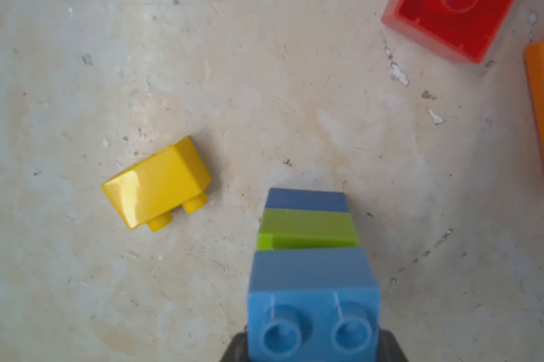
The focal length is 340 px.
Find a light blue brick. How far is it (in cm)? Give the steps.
Pixel: (313, 290)
Edge pixels: (248, 338), (377, 338)
Apparent span = 377 - 248 = 129 px
True span ~ 3.1 cm
Distance = focal length * true span / apparent span = 340 * 3.1 / 129 = 8.2 cm
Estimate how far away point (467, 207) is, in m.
0.144
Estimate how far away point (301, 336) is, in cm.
7.9
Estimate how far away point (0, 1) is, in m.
0.122
